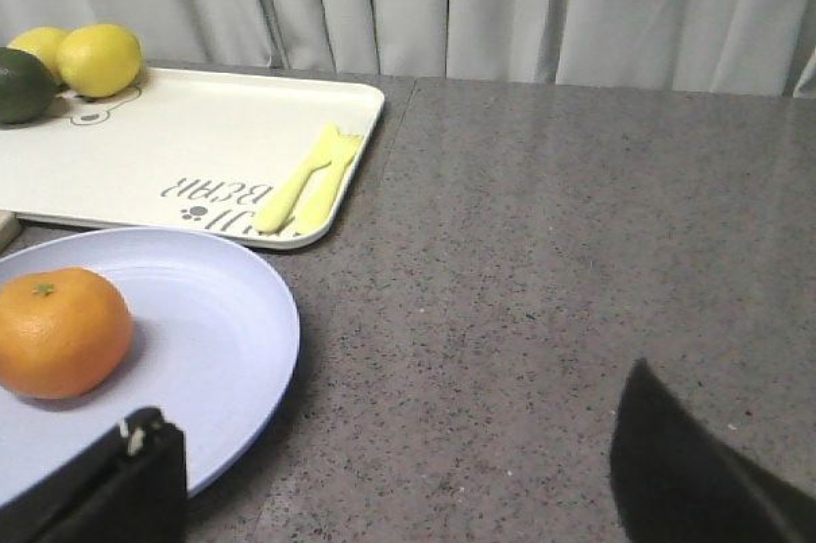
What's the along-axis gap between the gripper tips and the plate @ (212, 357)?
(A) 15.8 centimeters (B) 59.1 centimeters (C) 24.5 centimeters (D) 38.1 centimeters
(C) 24.5 centimeters
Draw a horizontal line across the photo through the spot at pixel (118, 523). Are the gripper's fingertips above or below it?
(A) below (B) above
(B) above
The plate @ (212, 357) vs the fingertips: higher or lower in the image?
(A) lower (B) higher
(B) higher
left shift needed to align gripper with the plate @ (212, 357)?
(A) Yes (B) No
(A) Yes
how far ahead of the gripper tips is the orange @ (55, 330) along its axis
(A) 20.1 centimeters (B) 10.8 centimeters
(A) 20.1 centimeters
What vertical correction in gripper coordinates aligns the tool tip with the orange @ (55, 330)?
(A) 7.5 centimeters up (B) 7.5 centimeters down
(B) 7.5 centimeters down
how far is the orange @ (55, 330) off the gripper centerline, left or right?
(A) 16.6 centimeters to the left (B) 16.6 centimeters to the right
(A) 16.6 centimeters to the left
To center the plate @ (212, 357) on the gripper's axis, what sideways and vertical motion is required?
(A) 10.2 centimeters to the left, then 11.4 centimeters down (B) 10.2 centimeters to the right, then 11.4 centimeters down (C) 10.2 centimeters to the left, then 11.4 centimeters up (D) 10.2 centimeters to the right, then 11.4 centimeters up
(A) 10.2 centimeters to the left, then 11.4 centimeters down
